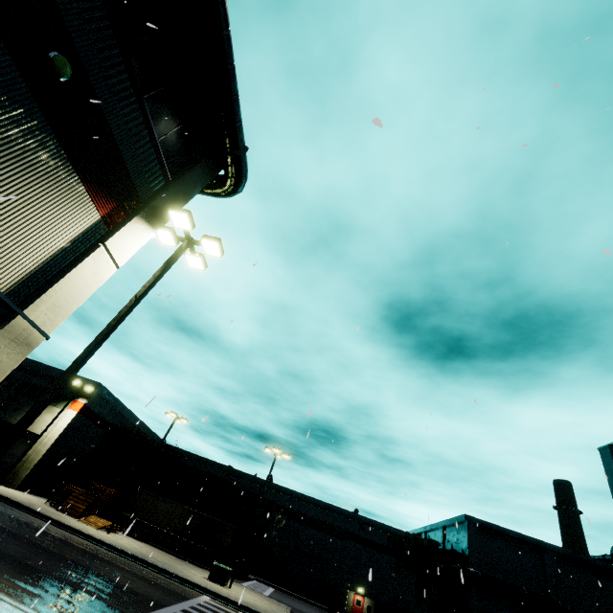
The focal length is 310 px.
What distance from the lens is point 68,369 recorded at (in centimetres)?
733

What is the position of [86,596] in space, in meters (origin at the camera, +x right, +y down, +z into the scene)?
(-7.74, 10.21, 10.80)

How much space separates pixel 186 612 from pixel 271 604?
13.2 meters

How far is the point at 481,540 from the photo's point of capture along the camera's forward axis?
44.0 m

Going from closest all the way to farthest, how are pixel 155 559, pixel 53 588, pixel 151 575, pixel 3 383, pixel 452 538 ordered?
pixel 53 588 < pixel 151 575 < pixel 155 559 < pixel 3 383 < pixel 452 538

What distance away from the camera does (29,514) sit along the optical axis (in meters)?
21.0

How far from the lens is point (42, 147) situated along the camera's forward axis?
6441 mm

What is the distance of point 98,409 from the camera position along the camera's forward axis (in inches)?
1385

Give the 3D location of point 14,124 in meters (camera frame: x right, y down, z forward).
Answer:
(-5.61, -3.49, 5.89)

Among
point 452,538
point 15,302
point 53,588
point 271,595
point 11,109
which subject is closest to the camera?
point 11,109

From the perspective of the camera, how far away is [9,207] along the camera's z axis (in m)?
6.13

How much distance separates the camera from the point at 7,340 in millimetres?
6492

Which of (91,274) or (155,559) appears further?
(155,559)

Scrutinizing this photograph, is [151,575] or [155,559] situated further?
[155,559]

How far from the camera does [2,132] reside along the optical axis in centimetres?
574

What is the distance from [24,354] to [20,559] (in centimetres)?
1080

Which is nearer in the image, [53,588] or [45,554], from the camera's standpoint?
[53,588]

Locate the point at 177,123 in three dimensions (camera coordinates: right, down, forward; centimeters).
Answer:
(-428, -609, 1017)

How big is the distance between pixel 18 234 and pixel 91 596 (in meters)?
12.9

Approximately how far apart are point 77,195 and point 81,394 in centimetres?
3482

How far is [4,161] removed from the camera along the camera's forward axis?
5.88 meters

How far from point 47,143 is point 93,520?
101 feet

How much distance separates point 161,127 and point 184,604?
2067cm
